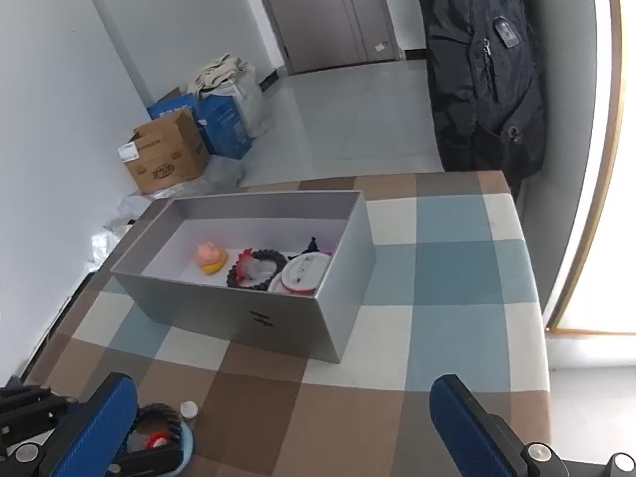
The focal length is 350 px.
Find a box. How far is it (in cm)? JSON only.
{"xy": [166, 285], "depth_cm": 23.2}
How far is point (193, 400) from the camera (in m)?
0.228
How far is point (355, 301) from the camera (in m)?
0.230
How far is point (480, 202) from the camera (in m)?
0.272
